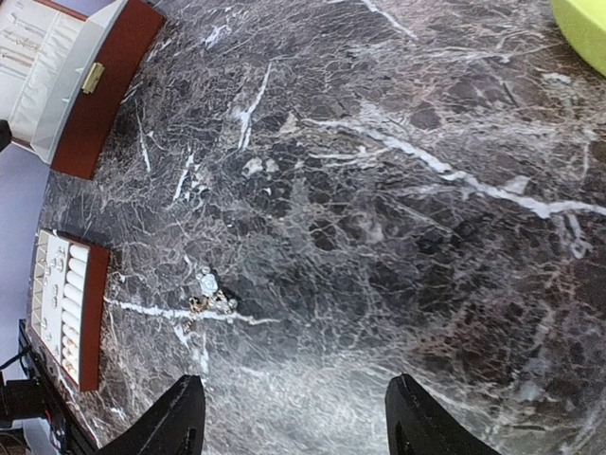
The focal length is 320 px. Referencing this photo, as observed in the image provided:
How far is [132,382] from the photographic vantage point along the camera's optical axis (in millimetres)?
244

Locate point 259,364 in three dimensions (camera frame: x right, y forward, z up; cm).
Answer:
(-2.1, 18.1, -8.1)

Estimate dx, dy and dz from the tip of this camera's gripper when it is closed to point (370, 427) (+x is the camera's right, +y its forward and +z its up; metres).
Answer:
(0.039, 0.049, -0.050)

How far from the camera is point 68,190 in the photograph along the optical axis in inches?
15.20

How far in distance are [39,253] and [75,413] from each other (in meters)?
0.228

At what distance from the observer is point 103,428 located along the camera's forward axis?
265 millimetres

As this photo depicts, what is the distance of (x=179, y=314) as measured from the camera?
0.729ft

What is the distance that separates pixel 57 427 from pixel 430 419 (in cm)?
50.0

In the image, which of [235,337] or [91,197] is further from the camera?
[91,197]

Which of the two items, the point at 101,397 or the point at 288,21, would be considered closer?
the point at 288,21

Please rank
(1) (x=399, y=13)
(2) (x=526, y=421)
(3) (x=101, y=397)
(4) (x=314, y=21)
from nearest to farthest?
(2) (x=526, y=421) → (1) (x=399, y=13) → (4) (x=314, y=21) → (3) (x=101, y=397)

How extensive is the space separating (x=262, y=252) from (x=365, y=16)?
0.172 metres

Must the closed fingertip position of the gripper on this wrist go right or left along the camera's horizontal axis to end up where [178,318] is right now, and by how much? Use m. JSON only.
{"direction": "left", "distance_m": 0.085}

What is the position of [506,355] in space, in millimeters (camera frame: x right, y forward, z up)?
(96, 118, -58)

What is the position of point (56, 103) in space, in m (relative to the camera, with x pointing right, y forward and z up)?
(-0.374, 0.390, 0.196)

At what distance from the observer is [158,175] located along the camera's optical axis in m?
0.264

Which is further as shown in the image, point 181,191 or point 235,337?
point 181,191

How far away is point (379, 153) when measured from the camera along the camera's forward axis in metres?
0.166

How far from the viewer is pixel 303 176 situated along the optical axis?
188 millimetres

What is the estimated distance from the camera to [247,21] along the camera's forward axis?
0.803 ft

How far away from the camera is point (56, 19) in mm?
351

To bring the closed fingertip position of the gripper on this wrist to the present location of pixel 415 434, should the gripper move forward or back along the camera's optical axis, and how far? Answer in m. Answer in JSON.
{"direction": "back", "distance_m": 0.020}

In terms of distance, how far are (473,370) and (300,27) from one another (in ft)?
0.802

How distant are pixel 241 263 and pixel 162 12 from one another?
14.69 inches

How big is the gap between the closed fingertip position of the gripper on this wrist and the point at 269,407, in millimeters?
98

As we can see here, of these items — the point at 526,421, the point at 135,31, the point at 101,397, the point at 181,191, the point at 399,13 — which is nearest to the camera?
the point at 526,421

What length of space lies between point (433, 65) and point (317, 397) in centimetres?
19.5
